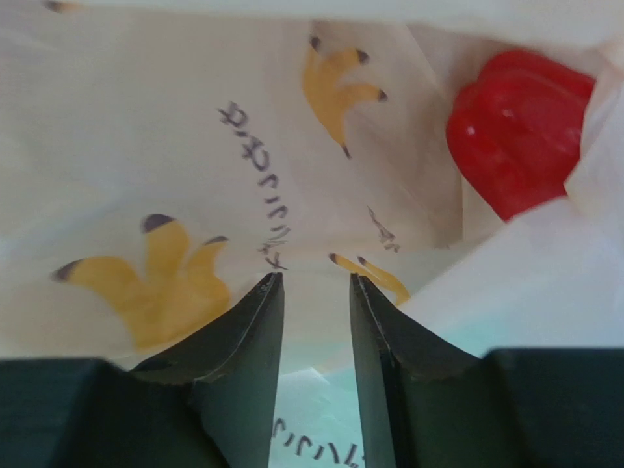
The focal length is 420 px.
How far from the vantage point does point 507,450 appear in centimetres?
3.1

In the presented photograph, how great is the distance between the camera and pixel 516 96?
0.193 metres

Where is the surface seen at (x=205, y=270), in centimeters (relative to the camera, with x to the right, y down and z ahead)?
(-5.5, 1.9, 21.7)

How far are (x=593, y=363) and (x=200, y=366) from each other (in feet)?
0.187

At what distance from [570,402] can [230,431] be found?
0.154 feet

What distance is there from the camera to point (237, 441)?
6.6cm

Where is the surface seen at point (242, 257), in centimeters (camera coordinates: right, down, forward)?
(-3.6, 1.2, 21.8)

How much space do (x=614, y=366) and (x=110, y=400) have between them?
4.1 centimetres

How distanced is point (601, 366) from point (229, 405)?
0.047 meters

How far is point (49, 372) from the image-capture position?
34 millimetres

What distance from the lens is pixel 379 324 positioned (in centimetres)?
9.4

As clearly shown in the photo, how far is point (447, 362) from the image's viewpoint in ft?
0.236

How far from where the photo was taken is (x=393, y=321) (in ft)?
0.315

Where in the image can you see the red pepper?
[520,132]

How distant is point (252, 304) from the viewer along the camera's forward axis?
4.31 inches
